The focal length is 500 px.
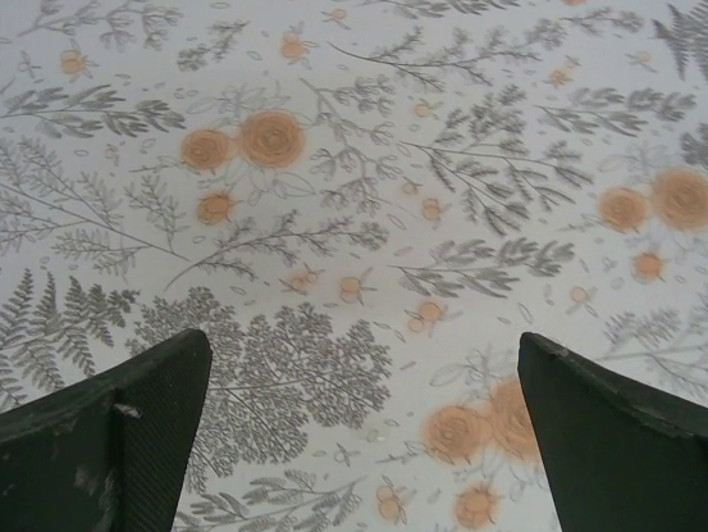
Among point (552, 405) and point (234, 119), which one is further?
point (234, 119)

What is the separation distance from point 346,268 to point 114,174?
15.0 centimetres

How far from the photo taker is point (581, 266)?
299 millimetres

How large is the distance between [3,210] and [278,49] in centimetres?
19.4

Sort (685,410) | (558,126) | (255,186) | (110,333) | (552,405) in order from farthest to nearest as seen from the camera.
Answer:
(558,126) > (255,186) > (110,333) > (552,405) > (685,410)

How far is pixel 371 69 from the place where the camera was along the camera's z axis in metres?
0.329

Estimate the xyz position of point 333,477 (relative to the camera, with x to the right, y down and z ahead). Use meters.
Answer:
(-0.011, 0.112, 0.261)

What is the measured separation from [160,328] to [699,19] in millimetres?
414

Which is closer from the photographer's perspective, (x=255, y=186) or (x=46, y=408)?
(x=46, y=408)

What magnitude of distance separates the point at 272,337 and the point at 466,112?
0.187m

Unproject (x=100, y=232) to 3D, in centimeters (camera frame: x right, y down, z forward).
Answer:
(-14.7, -1.9, 29.2)

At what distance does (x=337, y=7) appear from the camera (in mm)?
341

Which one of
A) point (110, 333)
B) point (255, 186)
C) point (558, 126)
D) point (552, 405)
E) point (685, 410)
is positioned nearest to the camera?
point (685, 410)

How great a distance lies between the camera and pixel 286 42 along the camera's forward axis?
0.331 meters

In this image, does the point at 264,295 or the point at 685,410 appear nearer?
the point at 685,410

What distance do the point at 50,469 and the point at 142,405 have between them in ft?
0.098

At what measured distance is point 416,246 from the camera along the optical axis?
29.7 centimetres

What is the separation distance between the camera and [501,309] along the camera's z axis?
0.290m

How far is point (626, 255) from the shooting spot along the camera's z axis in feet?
0.990

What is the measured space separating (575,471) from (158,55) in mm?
332

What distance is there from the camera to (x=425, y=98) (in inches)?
12.79

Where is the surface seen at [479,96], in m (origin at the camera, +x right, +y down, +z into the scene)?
(0.082, -0.110, 0.327)

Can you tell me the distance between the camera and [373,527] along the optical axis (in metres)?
0.256
